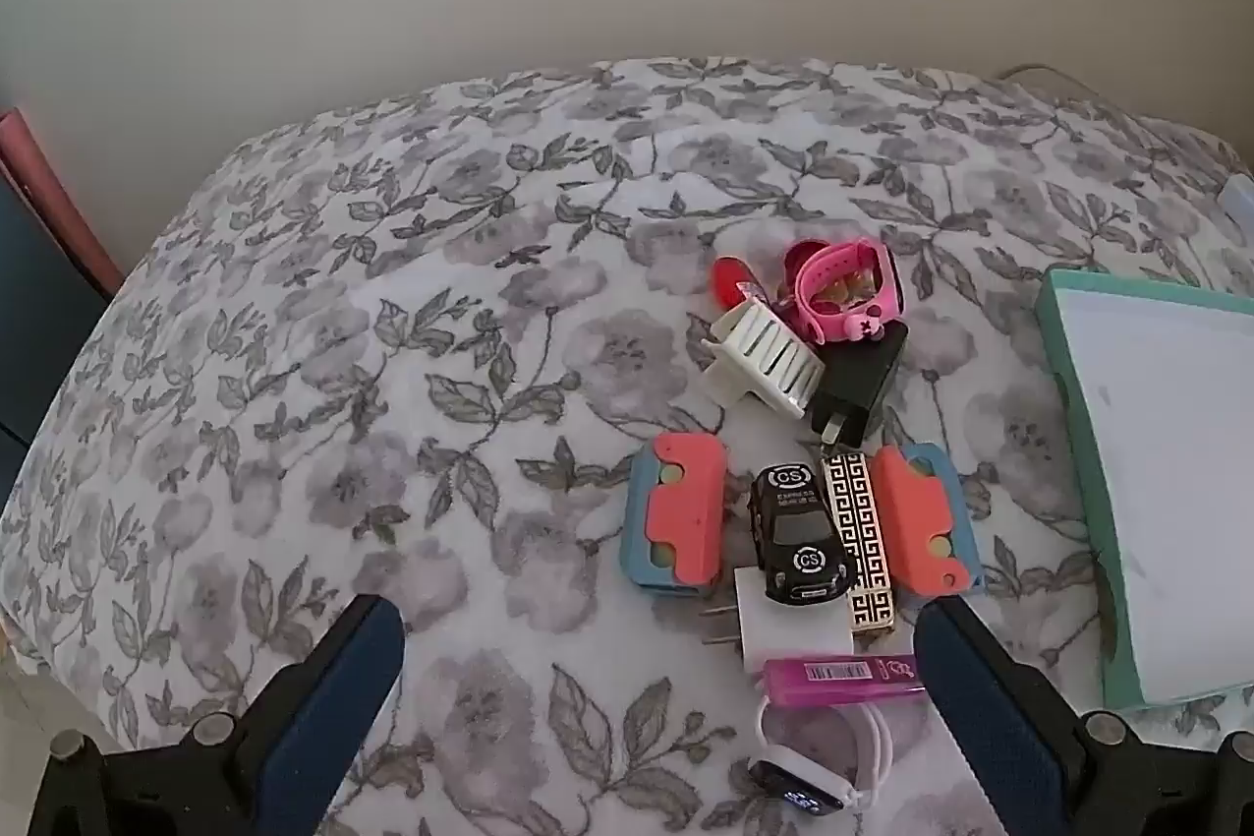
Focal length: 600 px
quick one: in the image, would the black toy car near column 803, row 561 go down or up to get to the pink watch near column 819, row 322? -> up
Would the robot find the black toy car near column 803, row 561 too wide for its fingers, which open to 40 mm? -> no
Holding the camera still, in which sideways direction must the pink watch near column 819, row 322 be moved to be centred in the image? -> left
